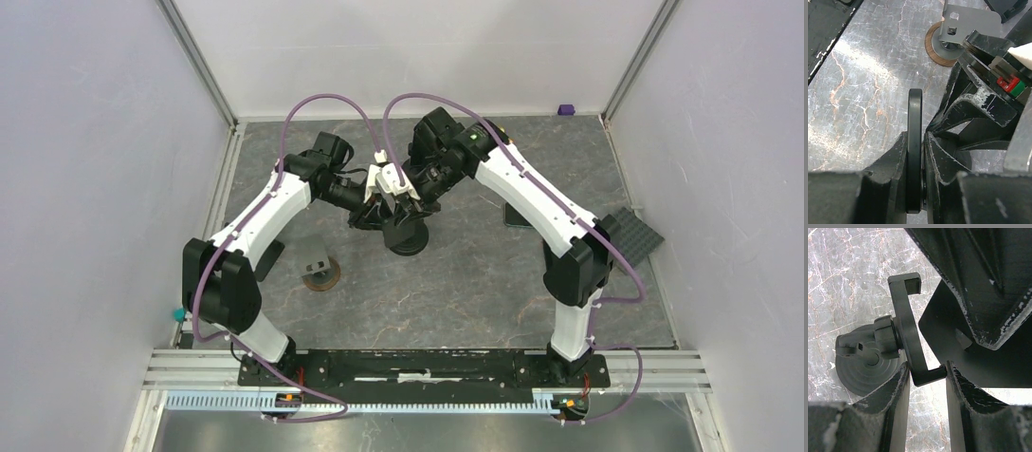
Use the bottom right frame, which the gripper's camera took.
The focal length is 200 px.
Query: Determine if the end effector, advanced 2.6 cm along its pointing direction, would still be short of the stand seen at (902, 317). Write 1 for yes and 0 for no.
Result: 0
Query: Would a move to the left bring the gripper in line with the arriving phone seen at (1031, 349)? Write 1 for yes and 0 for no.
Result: 0
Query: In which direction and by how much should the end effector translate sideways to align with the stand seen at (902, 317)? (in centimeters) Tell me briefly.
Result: Approximately 1.8 cm to the left.
